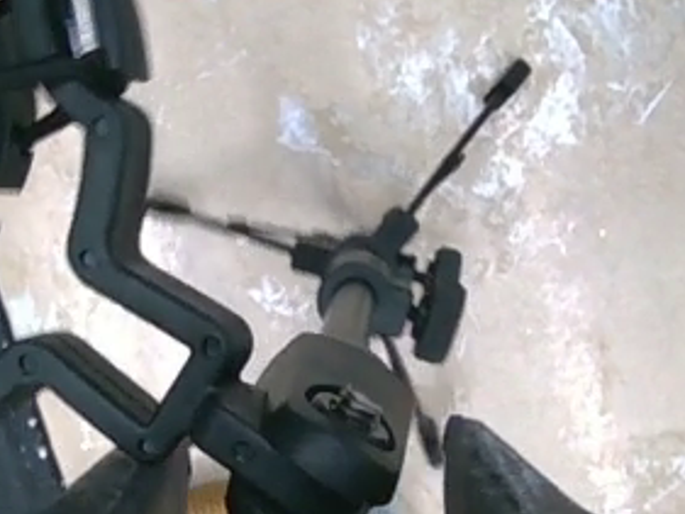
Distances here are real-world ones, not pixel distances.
The spot at (469, 366) lies at a distance from the spot at (666, 120) of about 125 millimetres.
The spot at (301, 54) lies at a distance from the spot at (283, 66) of about 8 millimetres.
The spot at (13, 510) lies at a distance from the spot at (630, 405) of about 267 millimetres.
The spot at (13, 510) has a depth from the camera of 453 millimetres.
As for the spot at (325, 390) and the spot at (301, 54), the farther away is the spot at (301, 54).
